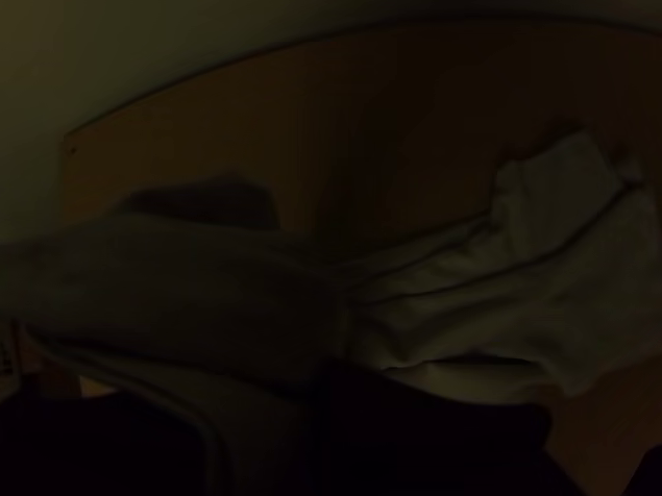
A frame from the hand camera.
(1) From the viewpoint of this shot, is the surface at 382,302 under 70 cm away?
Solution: yes
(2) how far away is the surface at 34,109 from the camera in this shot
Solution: I'd estimate 27.8 cm.
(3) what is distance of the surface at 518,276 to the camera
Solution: Depth: 27.3 cm.
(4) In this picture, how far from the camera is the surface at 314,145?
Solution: It's roughly 31.2 cm from the lens.
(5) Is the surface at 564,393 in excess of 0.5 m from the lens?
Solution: no
